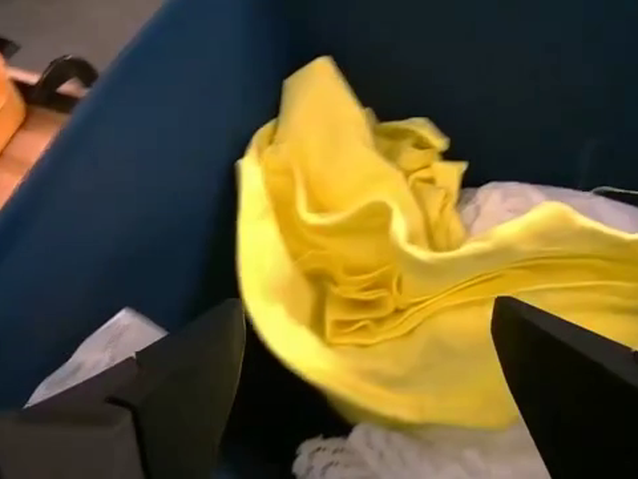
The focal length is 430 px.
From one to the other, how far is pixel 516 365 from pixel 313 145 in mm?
190

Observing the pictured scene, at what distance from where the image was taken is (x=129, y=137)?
0.604ft

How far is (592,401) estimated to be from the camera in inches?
2.74

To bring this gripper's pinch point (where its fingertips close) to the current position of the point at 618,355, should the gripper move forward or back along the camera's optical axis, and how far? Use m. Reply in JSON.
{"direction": "back", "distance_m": 0.038}

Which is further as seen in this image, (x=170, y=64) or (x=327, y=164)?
(x=327, y=164)

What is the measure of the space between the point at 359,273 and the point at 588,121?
0.518 ft

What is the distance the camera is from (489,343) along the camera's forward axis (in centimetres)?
20.5

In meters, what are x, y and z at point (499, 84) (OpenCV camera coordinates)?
(0.104, -0.090, 0.245)

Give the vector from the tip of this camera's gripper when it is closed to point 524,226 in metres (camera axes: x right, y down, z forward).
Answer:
(0.074, -0.024, 0.075)

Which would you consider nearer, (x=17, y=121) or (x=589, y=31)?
(x=589, y=31)

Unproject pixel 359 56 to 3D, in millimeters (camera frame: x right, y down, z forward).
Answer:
(25, -112, 262)

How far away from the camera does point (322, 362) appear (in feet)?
0.712

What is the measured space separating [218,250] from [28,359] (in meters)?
0.108

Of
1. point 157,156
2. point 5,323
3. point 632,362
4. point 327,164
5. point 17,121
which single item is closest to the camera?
point 632,362

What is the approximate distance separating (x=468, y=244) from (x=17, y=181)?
0.528 m

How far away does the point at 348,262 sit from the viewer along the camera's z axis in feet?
0.833

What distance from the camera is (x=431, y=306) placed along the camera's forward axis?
0.737 ft

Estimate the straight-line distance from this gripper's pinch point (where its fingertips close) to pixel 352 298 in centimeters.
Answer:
14.8

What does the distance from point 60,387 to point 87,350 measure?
1.6cm

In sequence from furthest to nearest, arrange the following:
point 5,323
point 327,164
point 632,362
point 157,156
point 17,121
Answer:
point 17,121, point 327,164, point 157,156, point 5,323, point 632,362

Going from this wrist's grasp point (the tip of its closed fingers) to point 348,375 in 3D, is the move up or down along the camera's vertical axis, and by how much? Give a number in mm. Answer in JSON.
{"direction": "down", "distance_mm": 50}

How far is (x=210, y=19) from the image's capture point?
20.7 cm

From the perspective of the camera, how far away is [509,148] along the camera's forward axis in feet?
0.890

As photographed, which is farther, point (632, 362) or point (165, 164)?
point (165, 164)

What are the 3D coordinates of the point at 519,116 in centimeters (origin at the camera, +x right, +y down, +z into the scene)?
(12.1, -7.4, 25.4)

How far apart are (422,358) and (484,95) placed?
0.518 feet

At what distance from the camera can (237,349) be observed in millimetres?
98
